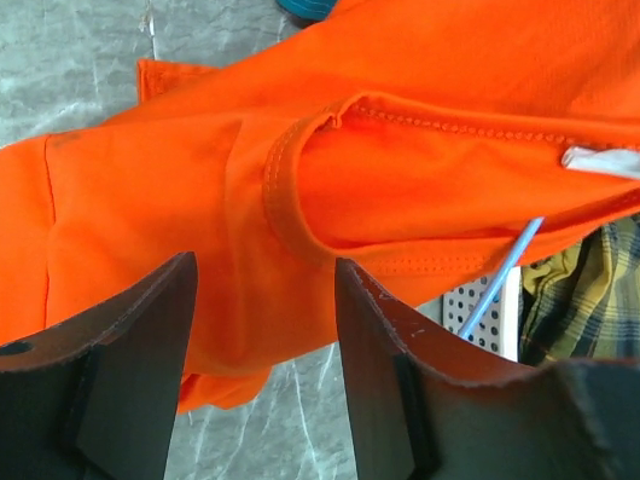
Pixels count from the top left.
lateral gap to the white label at (x=606, y=162) = 10.8 centimetres to the right
TCP to the white label at (x=606, y=162) along tool axis = 2.6 centimetres
